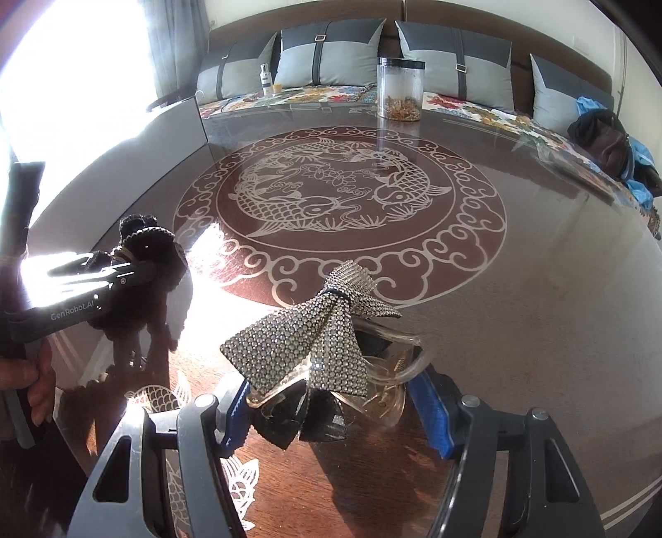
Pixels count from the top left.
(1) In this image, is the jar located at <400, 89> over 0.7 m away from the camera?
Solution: no
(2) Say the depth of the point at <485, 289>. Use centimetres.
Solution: 15.3 cm
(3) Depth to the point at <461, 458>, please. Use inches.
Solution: 2.0 in
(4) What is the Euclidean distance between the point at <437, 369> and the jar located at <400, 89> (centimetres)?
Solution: 43.5 cm
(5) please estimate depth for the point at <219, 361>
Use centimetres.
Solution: 13.6 cm
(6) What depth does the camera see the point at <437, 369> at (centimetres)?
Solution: 12.5 cm
